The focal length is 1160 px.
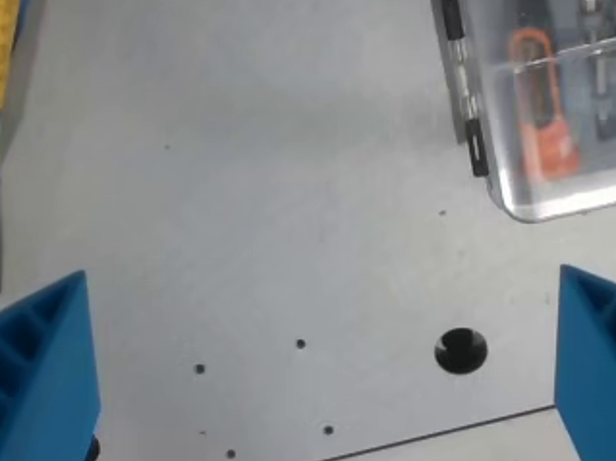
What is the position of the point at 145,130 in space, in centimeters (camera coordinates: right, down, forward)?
(-5.1, -3.2, 37.2)

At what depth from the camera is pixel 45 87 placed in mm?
367

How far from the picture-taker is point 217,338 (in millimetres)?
401

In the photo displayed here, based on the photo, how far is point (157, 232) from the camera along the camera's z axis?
38.5 cm

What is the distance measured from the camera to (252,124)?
1.217 feet

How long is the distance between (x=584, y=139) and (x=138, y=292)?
0.506 ft

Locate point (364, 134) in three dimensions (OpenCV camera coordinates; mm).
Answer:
(18, -31, 372)

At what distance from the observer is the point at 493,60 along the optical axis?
1.128 ft

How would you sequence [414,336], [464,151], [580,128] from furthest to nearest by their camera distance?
[414,336] > [464,151] > [580,128]

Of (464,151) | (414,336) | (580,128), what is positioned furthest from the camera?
(414,336)

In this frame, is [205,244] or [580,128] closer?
[580,128]

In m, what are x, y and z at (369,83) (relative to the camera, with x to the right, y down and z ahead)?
(0.019, -0.046, 0.366)

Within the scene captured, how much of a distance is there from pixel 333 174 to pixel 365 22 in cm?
5.0

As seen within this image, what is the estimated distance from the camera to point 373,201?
1.250ft

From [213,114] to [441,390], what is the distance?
0.416 feet

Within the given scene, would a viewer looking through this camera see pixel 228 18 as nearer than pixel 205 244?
Yes

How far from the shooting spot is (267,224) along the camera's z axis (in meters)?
0.384

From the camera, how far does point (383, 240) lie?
1.268ft

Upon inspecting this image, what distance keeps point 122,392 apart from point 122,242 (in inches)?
2.27

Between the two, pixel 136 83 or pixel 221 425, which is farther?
pixel 221 425

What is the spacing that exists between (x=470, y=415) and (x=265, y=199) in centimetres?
11.0

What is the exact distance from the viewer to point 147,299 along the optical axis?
395 millimetres

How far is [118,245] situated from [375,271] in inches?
3.37
